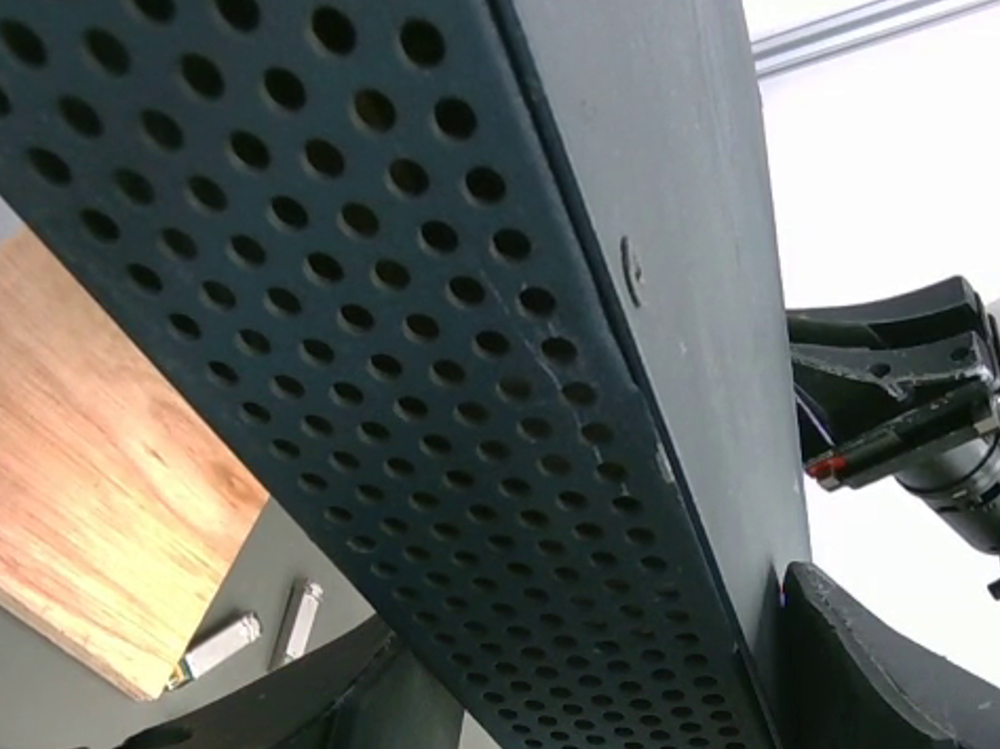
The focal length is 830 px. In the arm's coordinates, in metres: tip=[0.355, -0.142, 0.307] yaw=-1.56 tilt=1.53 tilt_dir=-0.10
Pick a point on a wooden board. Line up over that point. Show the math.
Wooden board: pixel (89, 505)
Spot straight below the gripper: (623, 581)
Gap right in the image ≈ 0.058 m, ignoring height (the point only appears left of the landing spot because of the viewpoint)
Gap up in the image ≈ 0.116 m
Image right, in the arm's axes = (cos(yaw), sin(yaw)) = (cos(-1.56), sin(-1.56)) = (0.011, -1.000)
Image up, in the arm's axes = (-sin(yaw), cos(yaw)) = (1.000, 0.011)
Move = gap right * image right + gap up * image up = 0.058 * (0.011, -1.000) + 0.116 * (1.000, 0.011) = (0.117, -0.057) m
Target = tip + move = (0.355, -0.142) + (0.117, -0.057) = (0.472, -0.199) m
Distance to move = sqrt(0.117^2 + (-0.057)^2) = 0.130 m
Lined up to begin with (within 0.02 m)? 0.130 >= 0.02, so no
